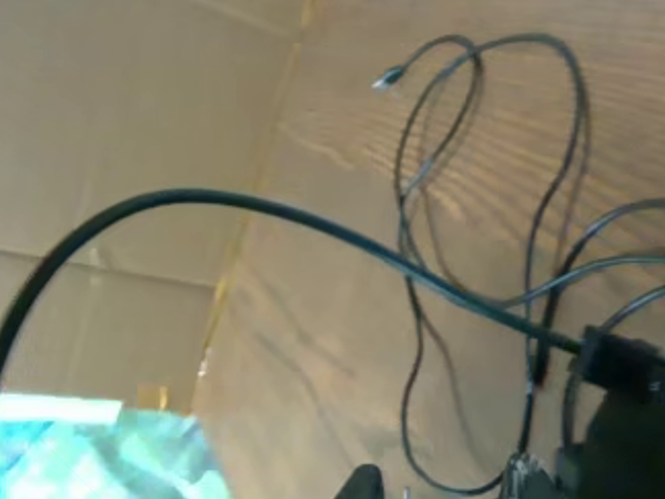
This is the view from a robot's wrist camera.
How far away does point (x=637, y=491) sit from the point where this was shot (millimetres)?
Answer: 222
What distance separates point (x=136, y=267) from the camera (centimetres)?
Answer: 98.3
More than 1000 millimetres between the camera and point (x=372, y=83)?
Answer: nope
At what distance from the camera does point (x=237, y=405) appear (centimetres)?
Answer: 90.1
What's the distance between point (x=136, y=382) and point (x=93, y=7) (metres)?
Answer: 0.524
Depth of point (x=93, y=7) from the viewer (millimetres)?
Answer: 856
